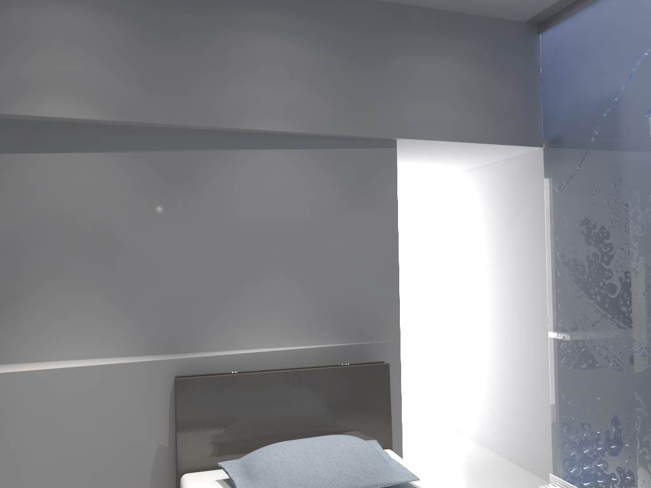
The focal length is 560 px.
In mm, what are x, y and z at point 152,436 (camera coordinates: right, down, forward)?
(-776, 867, 2535)

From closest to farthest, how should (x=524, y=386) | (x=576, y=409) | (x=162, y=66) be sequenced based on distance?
(x=162, y=66) → (x=576, y=409) → (x=524, y=386)

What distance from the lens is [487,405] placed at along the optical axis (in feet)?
13.0

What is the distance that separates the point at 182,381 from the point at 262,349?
46 centimetres

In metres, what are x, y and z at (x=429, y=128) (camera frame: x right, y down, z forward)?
(0.58, -0.65, 3.14)

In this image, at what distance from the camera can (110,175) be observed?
266 centimetres

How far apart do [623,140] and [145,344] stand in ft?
8.29

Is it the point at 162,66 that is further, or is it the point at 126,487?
the point at 162,66

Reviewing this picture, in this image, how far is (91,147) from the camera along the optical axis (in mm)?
2642

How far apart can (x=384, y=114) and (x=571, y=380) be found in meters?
1.80

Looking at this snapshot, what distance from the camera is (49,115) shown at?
99.0 inches

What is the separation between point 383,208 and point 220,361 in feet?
3.85

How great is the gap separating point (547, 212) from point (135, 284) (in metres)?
2.33

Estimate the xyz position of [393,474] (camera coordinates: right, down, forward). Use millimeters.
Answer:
(270, 920, 2245)

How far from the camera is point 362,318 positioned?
301cm

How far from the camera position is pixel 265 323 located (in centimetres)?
285

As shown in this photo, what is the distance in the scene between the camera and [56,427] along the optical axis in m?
2.38

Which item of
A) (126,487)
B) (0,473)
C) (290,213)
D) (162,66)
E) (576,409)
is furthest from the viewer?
(576,409)

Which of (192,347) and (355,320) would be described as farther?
(355,320)

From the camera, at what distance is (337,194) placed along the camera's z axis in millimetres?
2990

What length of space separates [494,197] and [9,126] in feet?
9.57

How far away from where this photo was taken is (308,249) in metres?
2.93
